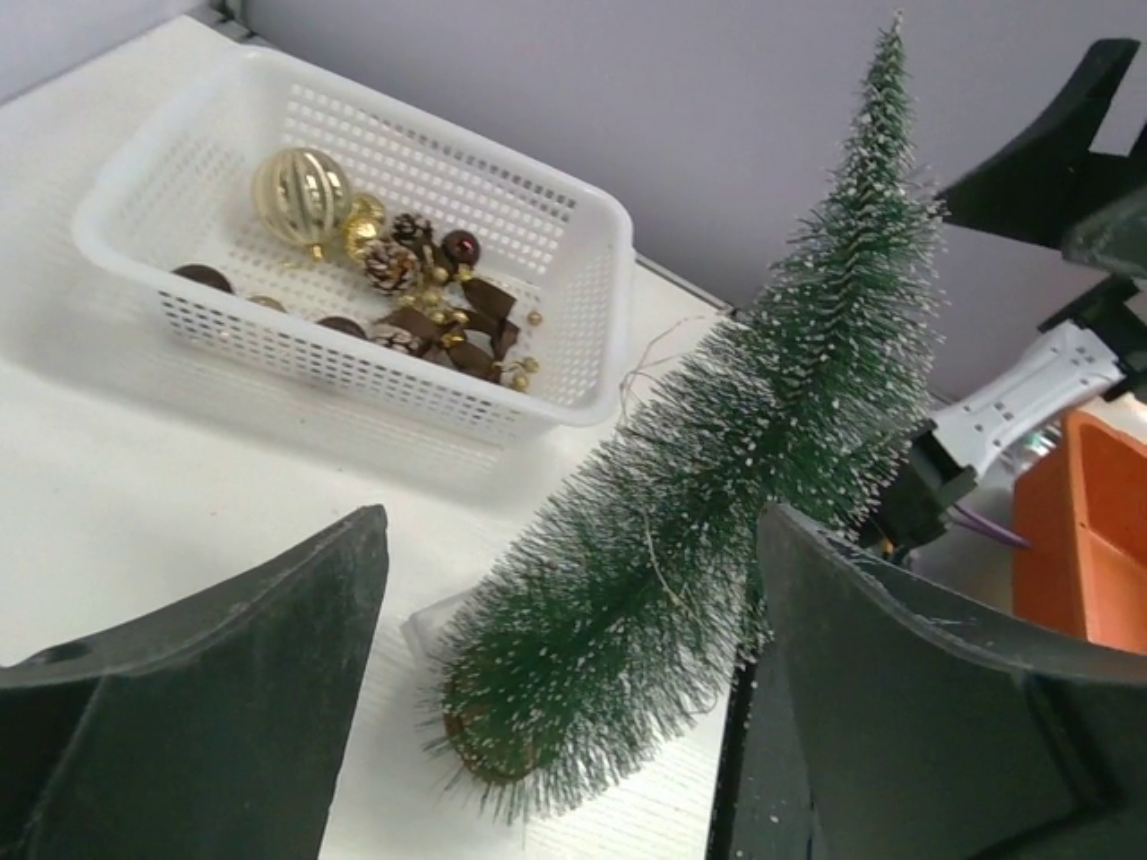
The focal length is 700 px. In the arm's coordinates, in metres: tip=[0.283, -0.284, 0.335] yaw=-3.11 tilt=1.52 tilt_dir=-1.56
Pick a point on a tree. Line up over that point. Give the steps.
Tree: at (615, 617)
Going straight down, the gripper lands at: (366, 786)
Gap right in the image ≈ 0.065 m
Gap up in the image ≈ 0.033 m
Image right, in the arm's axes = (cos(yaw), sin(yaw)) = (cos(-3.11), sin(-3.11)) = (-1.000, -0.032)
Image up, in the arm's axes = (-sin(yaw), cos(yaw)) = (0.032, -1.000)
Move = gap right × image right + gap up × image up = 0.065 × (-1.000, -0.032) + 0.033 × (0.032, -1.000) = (-0.064, -0.035) m
Target = tip + move = (0.283, -0.284) + (-0.064, -0.035) = (0.219, -0.319) m
Distance to move = √((-0.064)² + (-0.035)²) = 0.073 m
Lined up to begin with (within 0.02 m)? 0.073 ≥ 0.02, so no
